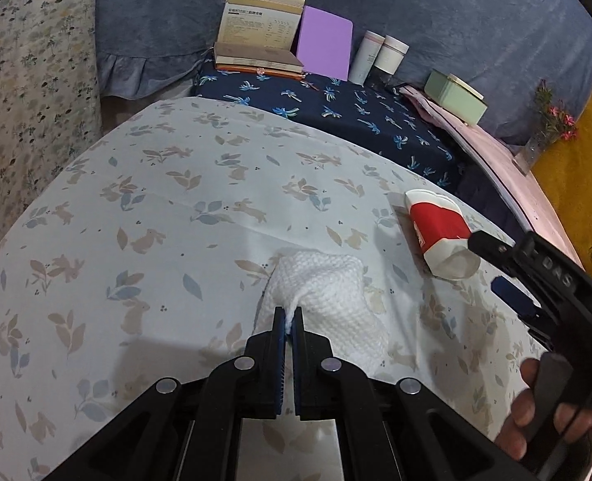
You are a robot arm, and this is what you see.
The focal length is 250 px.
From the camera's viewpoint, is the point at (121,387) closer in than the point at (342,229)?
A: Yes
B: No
A
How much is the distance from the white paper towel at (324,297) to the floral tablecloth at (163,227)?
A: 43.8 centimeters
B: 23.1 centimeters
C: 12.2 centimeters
C
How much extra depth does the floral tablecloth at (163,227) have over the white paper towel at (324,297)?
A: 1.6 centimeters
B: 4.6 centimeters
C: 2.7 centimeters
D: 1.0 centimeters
C
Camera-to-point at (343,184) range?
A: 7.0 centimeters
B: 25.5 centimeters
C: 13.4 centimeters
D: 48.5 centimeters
B
